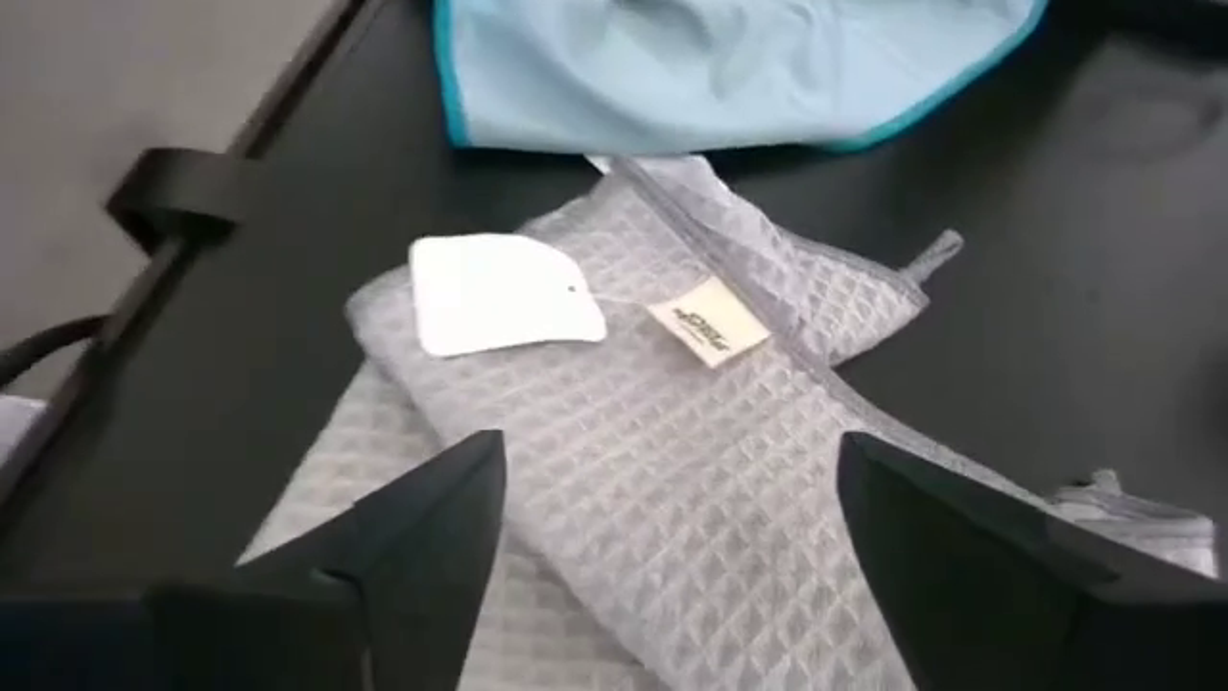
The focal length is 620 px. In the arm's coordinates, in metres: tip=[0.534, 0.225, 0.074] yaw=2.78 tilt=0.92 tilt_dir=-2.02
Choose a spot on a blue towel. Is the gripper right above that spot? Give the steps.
Blue towel: pixel (739, 70)
Where the gripper would land: (645, 521)
Offset right in the image ≈ 0.044 m
Offset up in the image ≈ 0.188 m
Image right, in the arm's axes = (cos(yaw), sin(yaw)) = (cos(2.78), sin(2.78)) = (-0.935, 0.354)
Image up, in the arm's axes = (-sin(yaw), cos(yaw)) = (-0.354, -0.935)
Move = offset right · image right + offset up · image up = 0.044 · (-0.935, 0.354) + 0.188 · (-0.354, -0.935) = (-0.108, -0.160) m
Target = tip + move = (0.534, 0.225) + (-0.108, -0.160) = (0.426, 0.065) m
Length of the move = √((-0.108)² + (-0.160)²) = 0.193 m
Lined up (within 0.02 m)? 0.193 ≥ 0.02, so no
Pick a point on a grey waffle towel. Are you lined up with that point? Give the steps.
Grey waffle towel: pixel (653, 478)
Where the gripper would land: (645, 521)
Offset right in the image ≈ 0.001 m
Offset up in the image ≈ 0.010 m
Image right, in the arm's axes = (cos(yaw), sin(yaw)) = (cos(2.78), sin(2.78)) = (-0.935, 0.354)
Image up, in the arm's axes = (-sin(yaw), cos(yaw)) = (-0.354, -0.935)
Move = offset right · image right + offset up · image up = 0.001 · (-0.935, 0.354) + 0.010 · (-0.354, -0.935) = (-0.004, -0.009) m
Target = tip + move = (0.534, 0.225) + (-0.004, -0.009) = (0.530, 0.216) m
Length of the move = √((-0.004)² + (-0.009)²) = 0.010 m
Lined up (within 0.02 m)? 0.010 < 0.02, so yes
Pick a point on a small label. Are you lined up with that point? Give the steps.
Small label: pixel (699, 321)
Where the gripper would land: (645, 521)
Offset right in the image ≈ 0.016 m
Offset up in the image ≈ 0.056 m
Image right, in the arm's axes = (cos(yaw), sin(yaw)) = (cos(2.78), sin(2.78)) = (-0.935, 0.354)
Image up, in the arm's axes = (-sin(yaw), cos(yaw)) = (-0.354, -0.935)
Move = offset right · image right + offset up · image up = 0.016 · (-0.935, 0.354) + 0.056 · (-0.354, -0.935) = (-0.035, -0.047) m
Target = tip + move = (0.534, 0.225) + (-0.035, -0.047) = (0.499, 0.178) m
Length of the move = √((-0.035)² + (-0.047)²) = 0.059 m
Lined up (within 0.02 m)? 0.059 ≥ 0.02, so no
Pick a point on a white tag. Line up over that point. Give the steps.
White tag: pixel (503, 298)
Where the gripper would land: (645, 521)
Offset right in the image ≈ -0.037 m
Offset up in the image ≈ 0.056 m
Image right, in the arm's axes = (cos(yaw), sin(yaw)) = (cos(2.78), sin(2.78)) = (-0.935, 0.354)
Image up, in the arm's axes = (-sin(yaw), cos(yaw)) = (-0.354, -0.935)
Move = offset right · image right + offset up · image up = -0.037 · (-0.935, 0.354) + 0.056 · (-0.354, -0.935) = (0.015, -0.065) m
Target = tip + move = (0.534, 0.225) + (0.015, -0.065) = (0.549, 0.160) m
Length of the move = √(0.015² + (-0.065)²) = 0.067 m
Lined up to begin with (within 0.02 m)? 0.067 ≥ 0.02, so no
